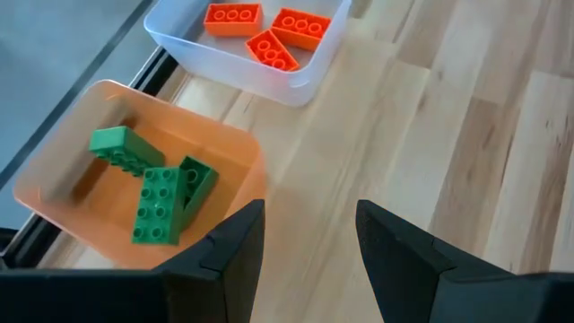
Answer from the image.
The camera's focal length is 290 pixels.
Tell me which way, left or right, the TCP should go for the green block at (x=118, y=146). -> left
Tell me which way, left or right, the TCP should go for the orange tub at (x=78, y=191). -> left
Tell me which way, left or right, the TCP should go for the orange block at (x=234, y=21). -> left
In the camera on the hand, the red-orange block at (x=300, y=27) is how much up or down from the gripper center line? (in cm) Digits only. Use signs: + is up. -> 8.8
how far forward along the gripper's axis is the orange tub relative to the finger tips
(in cm) Digits only. -> 16.6
